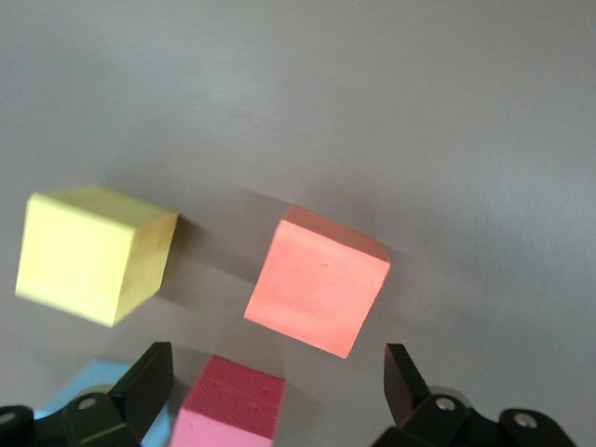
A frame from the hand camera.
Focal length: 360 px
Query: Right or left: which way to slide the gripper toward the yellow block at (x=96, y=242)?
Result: Left
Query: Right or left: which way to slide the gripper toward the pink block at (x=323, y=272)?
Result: Right
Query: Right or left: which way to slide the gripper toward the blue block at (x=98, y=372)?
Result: Left
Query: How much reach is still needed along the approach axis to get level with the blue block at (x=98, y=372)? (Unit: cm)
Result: Roughly 10.3 cm
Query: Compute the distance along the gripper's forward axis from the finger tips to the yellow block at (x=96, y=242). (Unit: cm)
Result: Roughly 3.9 cm
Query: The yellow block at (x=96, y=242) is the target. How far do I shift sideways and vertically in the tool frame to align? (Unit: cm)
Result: Left 10.3 cm, up 5.1 cm
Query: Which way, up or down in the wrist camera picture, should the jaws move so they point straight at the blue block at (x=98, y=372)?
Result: Down
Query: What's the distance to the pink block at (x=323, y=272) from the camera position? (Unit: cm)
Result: Roughly 18.9 cm
